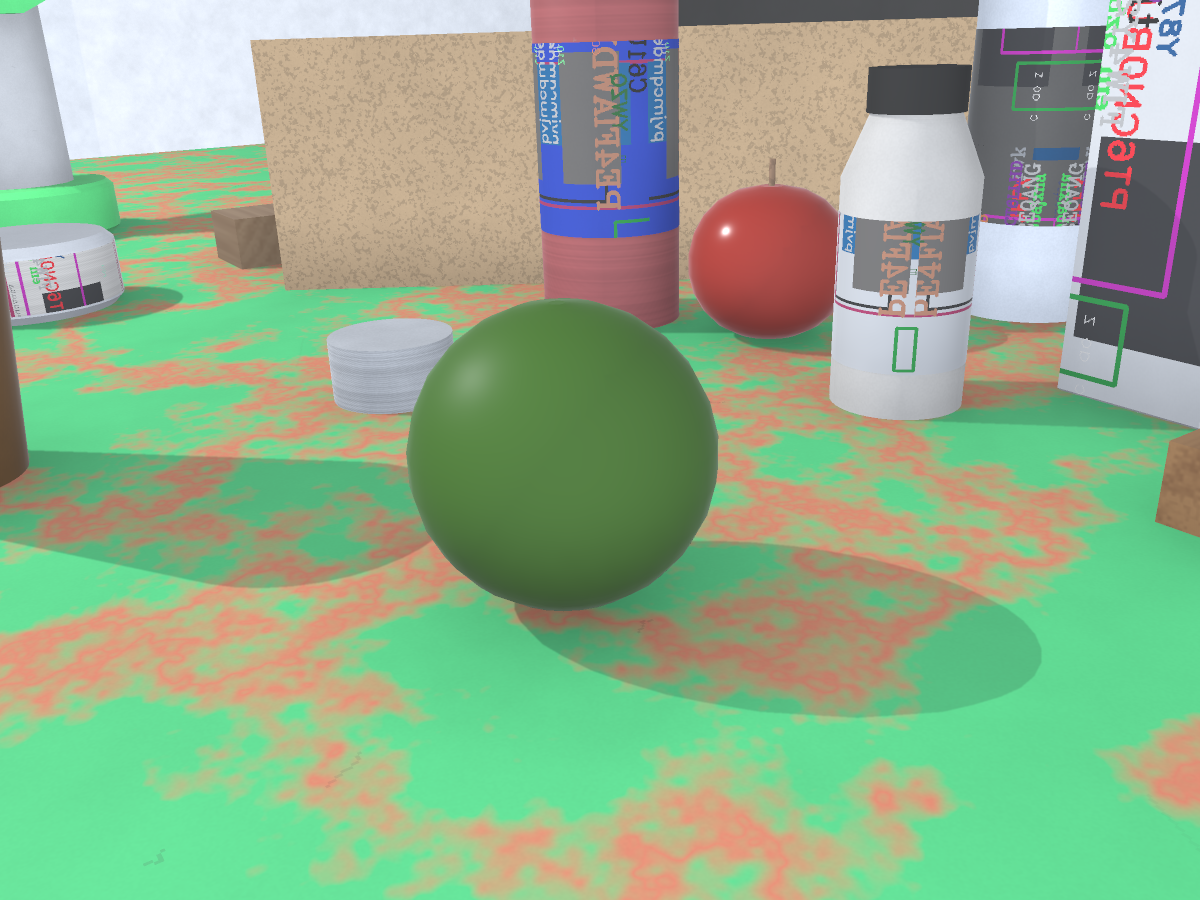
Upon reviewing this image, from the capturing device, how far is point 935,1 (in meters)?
0.999

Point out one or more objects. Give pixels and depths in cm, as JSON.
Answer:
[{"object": "cylinder", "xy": [385, 362], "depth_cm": 35.2}, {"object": "bottle", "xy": [907, 247], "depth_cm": 31.8}]

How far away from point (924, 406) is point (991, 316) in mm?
136

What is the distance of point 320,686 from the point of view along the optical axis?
0.208 metres

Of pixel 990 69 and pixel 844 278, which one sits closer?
pixel 844 278

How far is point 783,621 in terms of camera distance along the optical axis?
0.225m

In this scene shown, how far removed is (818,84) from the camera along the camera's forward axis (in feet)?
1.653

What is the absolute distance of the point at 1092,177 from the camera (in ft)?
1.092

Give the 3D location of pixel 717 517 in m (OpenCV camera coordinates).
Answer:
(0.031, 0.018, 0.274)

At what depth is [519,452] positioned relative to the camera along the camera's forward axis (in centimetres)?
19.6

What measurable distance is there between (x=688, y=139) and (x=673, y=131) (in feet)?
0.278

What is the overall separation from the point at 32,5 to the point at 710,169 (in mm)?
451

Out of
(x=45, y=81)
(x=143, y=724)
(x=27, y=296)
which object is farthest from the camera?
(x=45, y=81)

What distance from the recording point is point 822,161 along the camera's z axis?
20.35 inches

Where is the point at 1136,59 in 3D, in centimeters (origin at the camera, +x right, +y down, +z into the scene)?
(15.9, -11.6, 31.3)

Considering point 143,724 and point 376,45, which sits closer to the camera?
point 143,724

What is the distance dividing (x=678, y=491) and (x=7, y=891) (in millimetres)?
129

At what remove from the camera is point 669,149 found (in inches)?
17.01
